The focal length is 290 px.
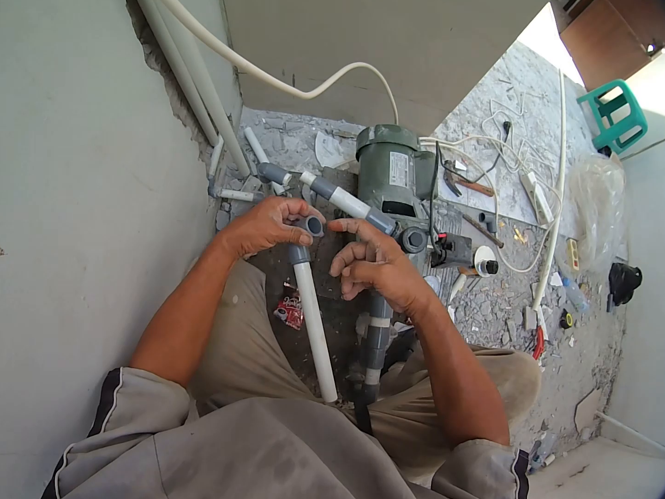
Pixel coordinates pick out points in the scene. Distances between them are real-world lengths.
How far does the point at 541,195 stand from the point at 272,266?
1.00 m

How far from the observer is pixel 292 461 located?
0.19m

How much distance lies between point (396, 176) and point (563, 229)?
0.92 meters

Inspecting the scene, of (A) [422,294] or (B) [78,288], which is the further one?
(A) [422,294]

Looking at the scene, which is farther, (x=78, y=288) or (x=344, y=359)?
(x=344, y=359)

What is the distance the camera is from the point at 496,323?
2.720 ft

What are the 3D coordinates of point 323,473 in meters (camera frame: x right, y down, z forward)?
(-0.001, 0.187, 0.184)

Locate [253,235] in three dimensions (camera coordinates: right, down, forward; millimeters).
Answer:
(-111, -21, 388)

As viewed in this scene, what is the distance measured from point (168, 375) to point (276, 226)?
0.26 meters

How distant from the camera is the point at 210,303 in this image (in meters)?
0.36

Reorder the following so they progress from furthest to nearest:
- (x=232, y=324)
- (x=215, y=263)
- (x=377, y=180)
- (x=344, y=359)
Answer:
1. (x=344, y=359)
2. (x=377, y=180)
3. (x=232, y=324)
4. (x=215, y=263)

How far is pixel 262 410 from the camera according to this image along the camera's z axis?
12.35 inches

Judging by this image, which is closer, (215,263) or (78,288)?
(78,288)

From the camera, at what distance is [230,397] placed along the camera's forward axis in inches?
16.85

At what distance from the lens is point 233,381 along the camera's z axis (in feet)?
1.45

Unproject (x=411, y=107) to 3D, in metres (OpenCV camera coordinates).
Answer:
(0.244, -0.417, 0.747)

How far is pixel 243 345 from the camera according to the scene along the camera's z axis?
0.47m

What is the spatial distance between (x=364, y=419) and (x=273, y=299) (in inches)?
16.44

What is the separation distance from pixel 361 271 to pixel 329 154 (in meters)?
0.55

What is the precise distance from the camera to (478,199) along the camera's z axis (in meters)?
0.88

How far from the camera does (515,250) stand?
88.3 cm

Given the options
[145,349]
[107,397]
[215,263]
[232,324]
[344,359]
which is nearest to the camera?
[107,397]

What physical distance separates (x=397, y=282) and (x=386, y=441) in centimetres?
28.9
